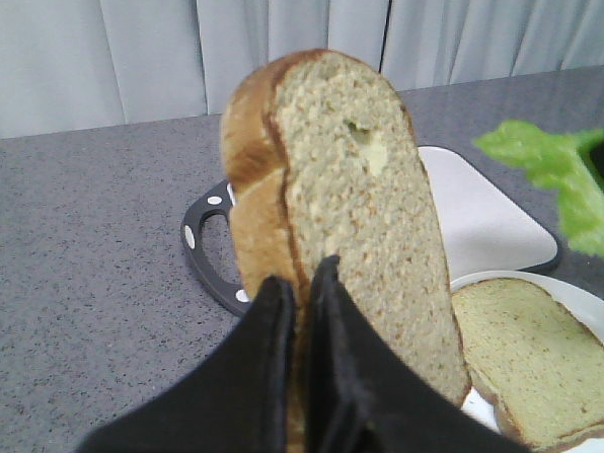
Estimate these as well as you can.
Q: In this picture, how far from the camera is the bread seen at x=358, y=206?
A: 13.6 cm
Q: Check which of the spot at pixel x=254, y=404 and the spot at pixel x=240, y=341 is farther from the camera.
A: the spot at pixel x=240, y=341
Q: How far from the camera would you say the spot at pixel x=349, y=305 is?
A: 9.9 cm
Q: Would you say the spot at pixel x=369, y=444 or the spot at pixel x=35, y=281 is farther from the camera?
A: the spot at pixel x=35, y=281
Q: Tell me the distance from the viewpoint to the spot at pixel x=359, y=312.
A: 9.8 cm
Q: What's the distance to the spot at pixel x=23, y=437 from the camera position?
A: 34.2 cm
